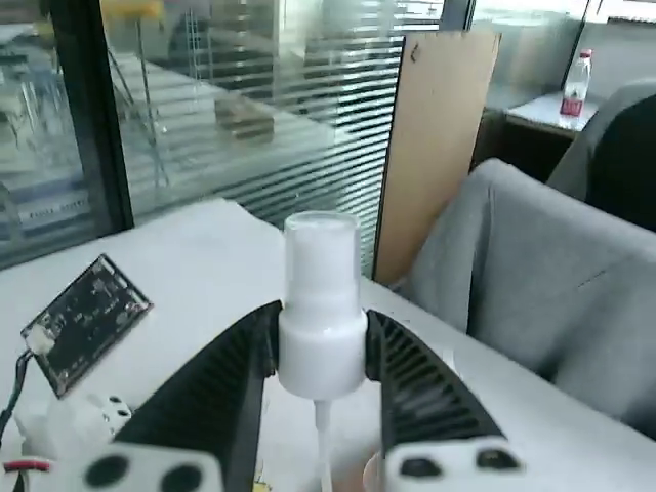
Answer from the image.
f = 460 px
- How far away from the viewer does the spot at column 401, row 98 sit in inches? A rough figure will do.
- About 42 inches.
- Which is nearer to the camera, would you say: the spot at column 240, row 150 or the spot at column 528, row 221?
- Pretty sure it's the spot at column 528, row 221.
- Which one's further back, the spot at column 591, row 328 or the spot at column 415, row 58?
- The spot at column 415, row 58 is deeper.
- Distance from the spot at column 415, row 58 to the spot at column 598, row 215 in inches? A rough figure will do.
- Roughly 28 inches.
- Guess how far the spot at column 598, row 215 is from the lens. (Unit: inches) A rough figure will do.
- I'd estimate 18 inches.
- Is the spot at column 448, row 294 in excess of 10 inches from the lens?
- Yes.
